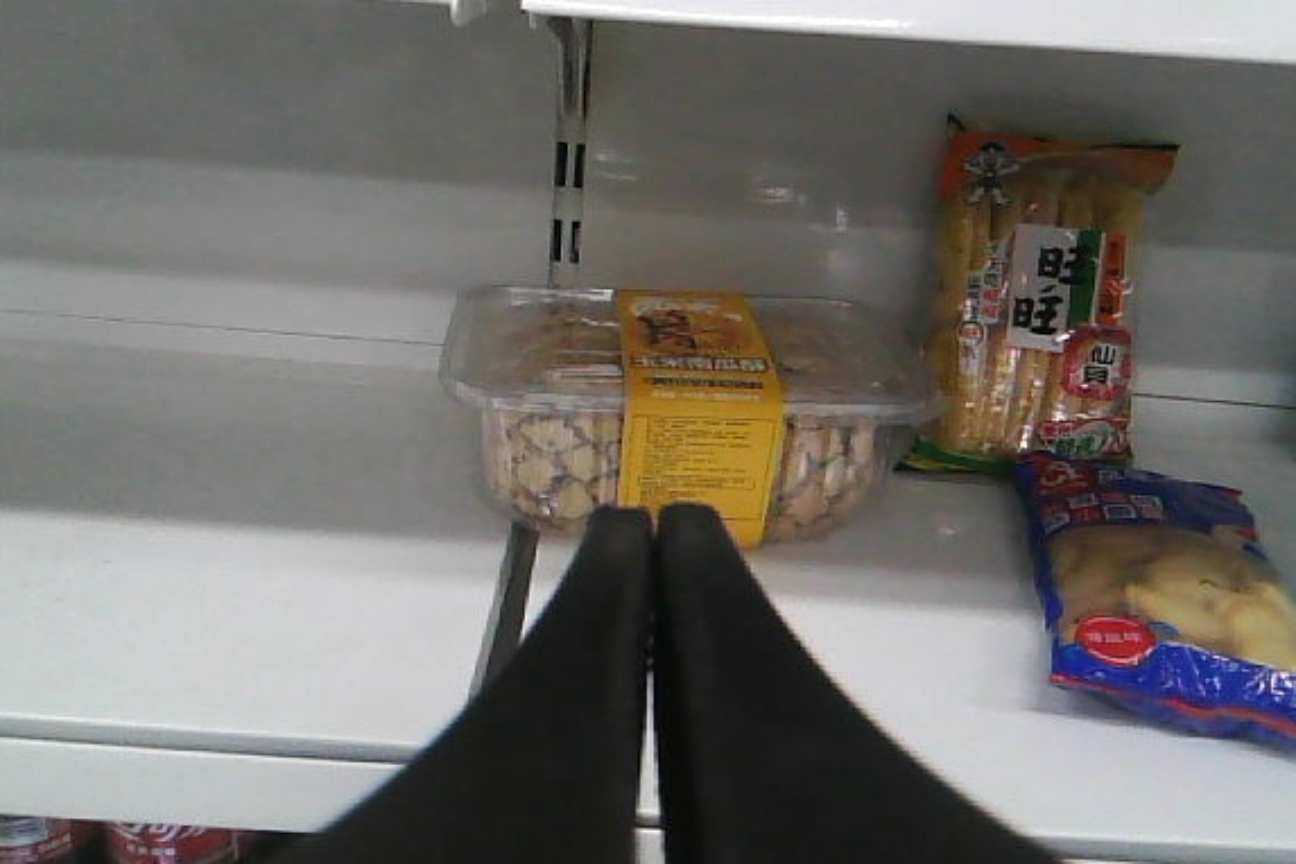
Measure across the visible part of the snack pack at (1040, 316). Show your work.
Real size: about 17.7 cm
Edge pixels: (1026, 451), (1060, 143)
Apparent size = sqrt((1060 - 1026)^2 + (451 - 143)^2) = 310 px
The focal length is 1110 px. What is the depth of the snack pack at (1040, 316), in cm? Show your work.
Depth = focal length * real size / apparent size = 1110 * 17.7 / 310 = 63.4 cm
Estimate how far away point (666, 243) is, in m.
0.70
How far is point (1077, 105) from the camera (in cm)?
66.5
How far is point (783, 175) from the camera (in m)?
0.68
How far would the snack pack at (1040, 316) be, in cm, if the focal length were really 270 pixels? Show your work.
Depth = focal length * real size / apparent size = 270 * 17.7 / 310 = 15.4 cm
